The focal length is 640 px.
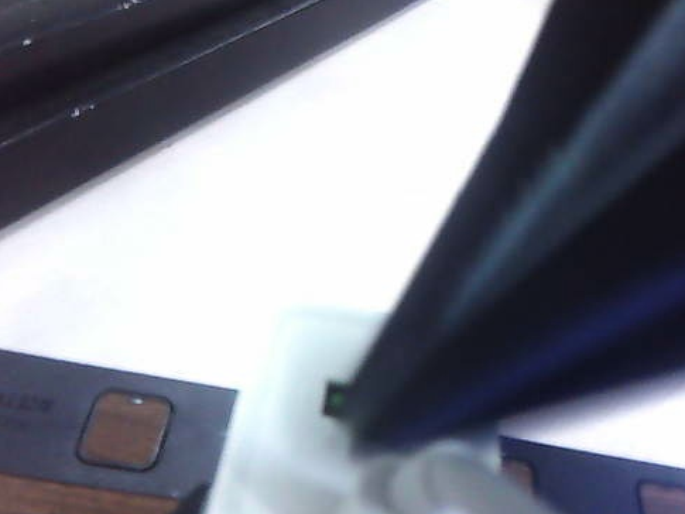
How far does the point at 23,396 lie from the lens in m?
0.139

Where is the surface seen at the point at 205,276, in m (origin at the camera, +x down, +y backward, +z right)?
(0.006, -0.202, -0.042)

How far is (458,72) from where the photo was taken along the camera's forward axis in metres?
0.294

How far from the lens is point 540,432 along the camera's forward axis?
19.1cm

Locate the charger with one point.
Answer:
[284, 459]

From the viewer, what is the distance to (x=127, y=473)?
0.438 ft

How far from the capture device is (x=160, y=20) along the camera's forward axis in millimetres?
209

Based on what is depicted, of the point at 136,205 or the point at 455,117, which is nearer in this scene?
the point at 136,205

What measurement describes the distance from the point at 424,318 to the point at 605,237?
24 millimetres

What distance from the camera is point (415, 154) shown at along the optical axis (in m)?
0.254

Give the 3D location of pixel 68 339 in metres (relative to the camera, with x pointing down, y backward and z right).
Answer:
(0.022, -0.182, -0.074)

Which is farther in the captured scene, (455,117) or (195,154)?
(455,117)

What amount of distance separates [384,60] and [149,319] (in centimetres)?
16.2

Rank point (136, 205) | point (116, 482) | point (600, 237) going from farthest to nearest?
1. point (136, 205)
2. point (116, 482)
3. point (600, 237)

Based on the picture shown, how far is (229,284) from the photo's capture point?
0.202 meters

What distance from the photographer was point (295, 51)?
0.257 meters

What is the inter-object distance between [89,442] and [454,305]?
0.093m

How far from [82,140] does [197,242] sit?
1.76 inches
